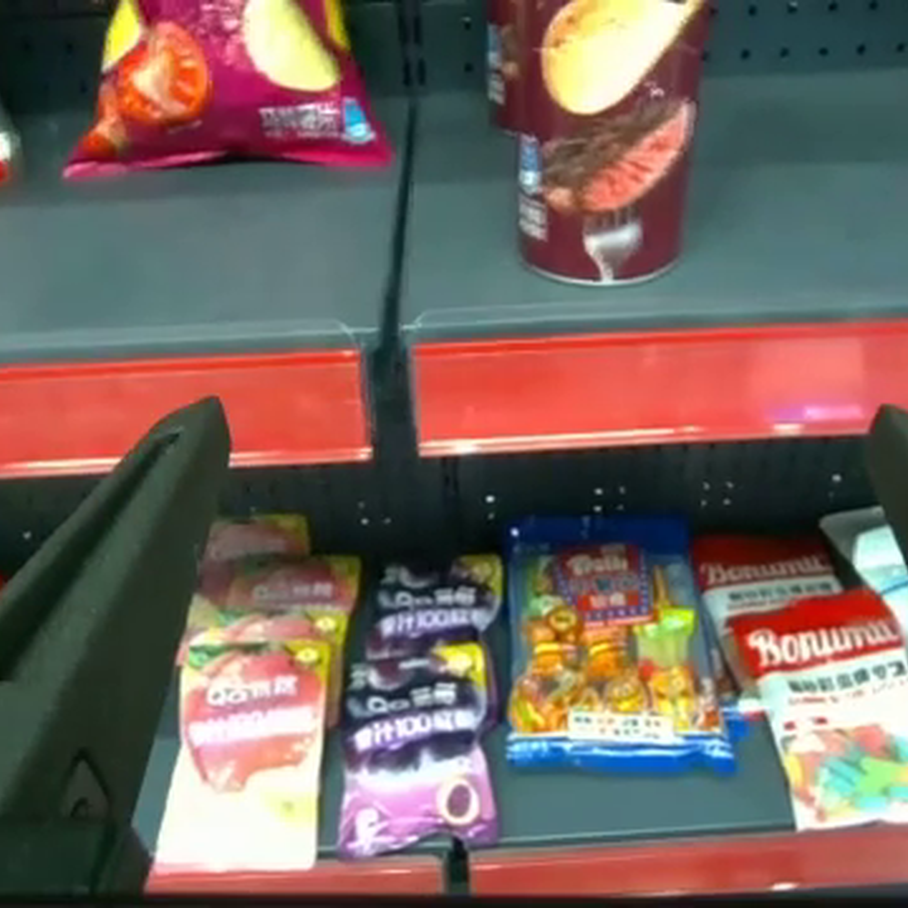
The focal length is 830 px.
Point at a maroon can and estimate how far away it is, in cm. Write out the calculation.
Position in the image: (606, 102)
Endpoints: (520, 142), (689, 142)
Apparent size = 689 - 520 = 169 px
Actual size: about 6.0 cm
Distance = focal length * actual size / apparent size = 830 * 6.0 / 169 = 29.5 cm
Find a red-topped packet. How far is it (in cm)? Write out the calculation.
Position in the image: (871, 773)
Endpoints: (808, 598), (886, 821)
Apparent size = sqrt((886 - 808)^2 + (821 - 598)^2) = 236 px
Actual size: about 16.7 cm
Distance = focal length * actual size / apparent size = 830 * 16.7 / 236 = 58.7 cm
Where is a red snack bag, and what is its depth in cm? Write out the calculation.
Position in the image: (230, 79)
Endpoints: (99, 88), (358, 79)
Apparent size = sqrt((358 - 99)^2 + (88 - 79)^2) = 259 px
Actual size: about 13.0 cm
Distance = focal length * actual size / apparent size = 830 * 13.0 / 259 = 41.7 cm
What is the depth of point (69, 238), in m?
0.367
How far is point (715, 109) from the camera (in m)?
0.466
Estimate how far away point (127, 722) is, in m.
0.091
